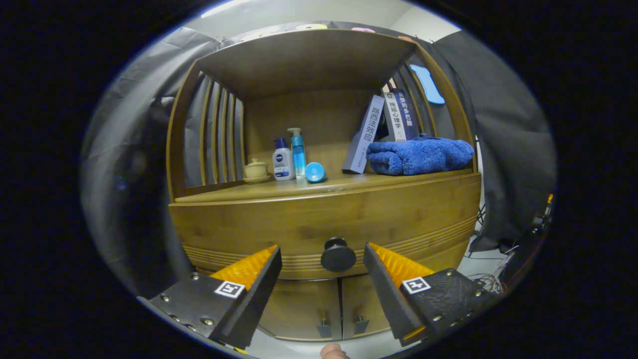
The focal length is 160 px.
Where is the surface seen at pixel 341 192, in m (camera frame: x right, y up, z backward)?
(0.021, -0.009, -0.193)

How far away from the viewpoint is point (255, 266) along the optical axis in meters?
0.102

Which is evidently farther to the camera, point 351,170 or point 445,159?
point 351,170

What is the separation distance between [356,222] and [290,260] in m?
0.104

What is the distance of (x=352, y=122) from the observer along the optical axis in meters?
0.547

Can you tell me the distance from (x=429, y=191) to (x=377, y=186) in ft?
0.258

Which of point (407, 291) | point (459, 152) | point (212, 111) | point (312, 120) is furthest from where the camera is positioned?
point (312, 120)

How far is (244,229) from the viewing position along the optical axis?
7.61 inches

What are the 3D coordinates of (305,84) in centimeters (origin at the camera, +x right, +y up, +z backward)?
(-6.2, 41.2, -46.8)

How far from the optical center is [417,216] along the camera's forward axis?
194mm

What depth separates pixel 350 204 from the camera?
7.52 inches

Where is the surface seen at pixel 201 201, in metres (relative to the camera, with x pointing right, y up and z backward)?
(-0.184, -0.026, -0.197)

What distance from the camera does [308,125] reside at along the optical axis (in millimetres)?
542

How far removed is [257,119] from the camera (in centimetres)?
52.8

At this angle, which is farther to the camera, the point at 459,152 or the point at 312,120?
the point at 312,120

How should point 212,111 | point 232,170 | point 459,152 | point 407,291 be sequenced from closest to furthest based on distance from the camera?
point 407,291 → point 459,152 → point 212,111 → point 232,170

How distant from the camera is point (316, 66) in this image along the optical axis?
0.354 metres

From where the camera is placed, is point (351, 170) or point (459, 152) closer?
point (459, 152)

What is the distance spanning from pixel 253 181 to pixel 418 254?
1.469ft

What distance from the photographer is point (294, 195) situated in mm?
196

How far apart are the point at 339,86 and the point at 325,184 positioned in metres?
0.519

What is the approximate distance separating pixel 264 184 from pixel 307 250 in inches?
10.31

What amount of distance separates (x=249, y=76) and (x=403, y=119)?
470 mm
